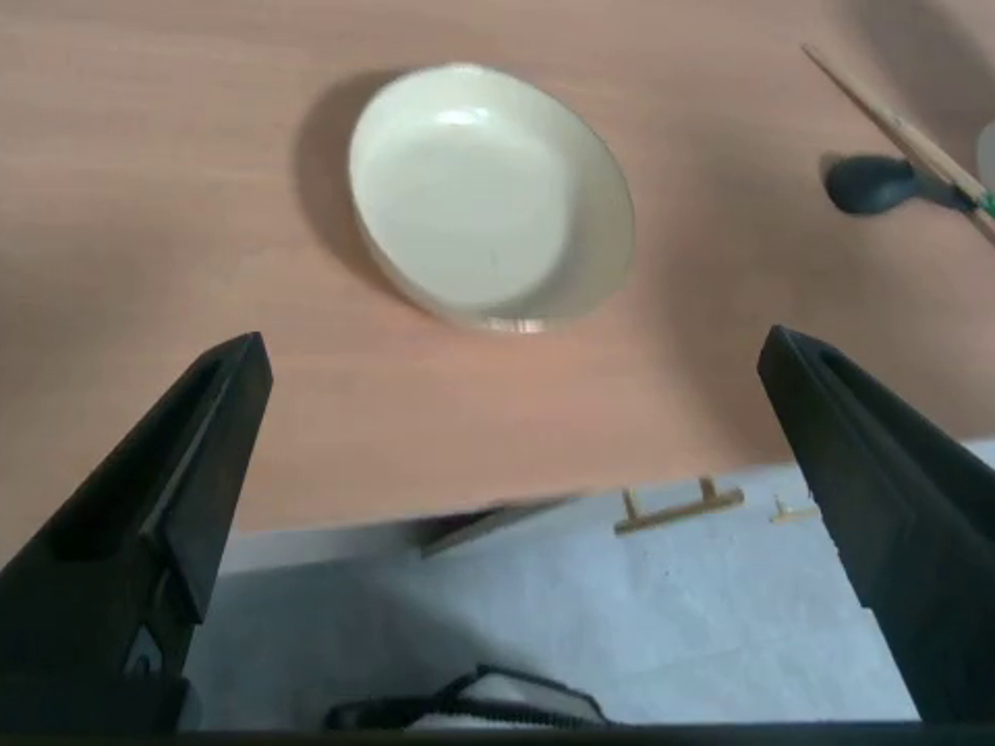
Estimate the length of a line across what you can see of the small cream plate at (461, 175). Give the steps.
Physical span ≈ 13.8 cm
Edge pixels: (379, 93), (594, 308)
Span in pixels = √((594 - 379)² + (308 - 93)²) = 304 px
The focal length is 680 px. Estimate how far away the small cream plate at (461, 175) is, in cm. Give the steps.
Depth = focal length · physical span / span in pixels = 680 · 13.8 / 304 = 30.9 cm
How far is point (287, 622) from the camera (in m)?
0.970
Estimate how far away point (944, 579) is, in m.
0.081
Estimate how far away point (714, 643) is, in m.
1.227
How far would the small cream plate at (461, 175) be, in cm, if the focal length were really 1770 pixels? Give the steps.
Depth = focal length · physical span / span in pixels = 1770 · 13.8 / 304 = 80.3 cm
